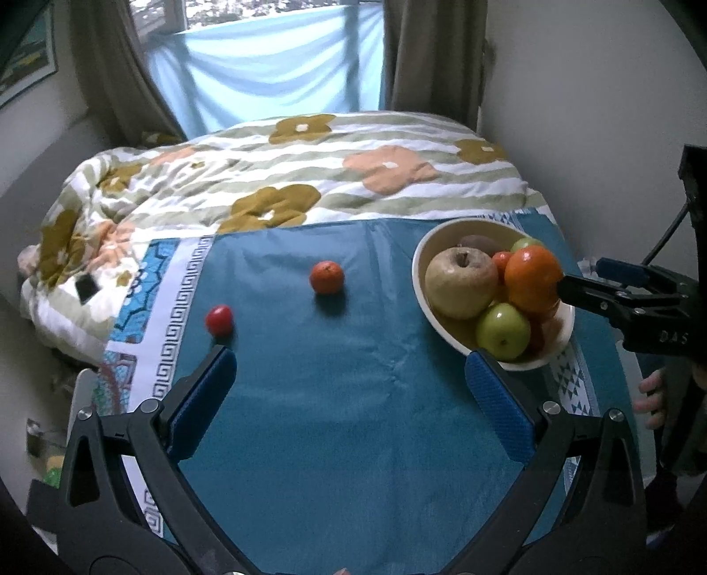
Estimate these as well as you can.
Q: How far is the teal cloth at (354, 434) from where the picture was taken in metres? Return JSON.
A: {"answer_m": 0.199}
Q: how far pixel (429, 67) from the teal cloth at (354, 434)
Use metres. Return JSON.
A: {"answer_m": 1.476}
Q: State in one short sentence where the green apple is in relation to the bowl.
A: The green apple is in the bowl.
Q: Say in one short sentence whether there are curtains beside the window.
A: Yes, there are curtains beside the window.
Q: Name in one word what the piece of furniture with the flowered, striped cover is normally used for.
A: Sleeping
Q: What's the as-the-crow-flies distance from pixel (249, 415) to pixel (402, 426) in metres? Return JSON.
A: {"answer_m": 0.136}
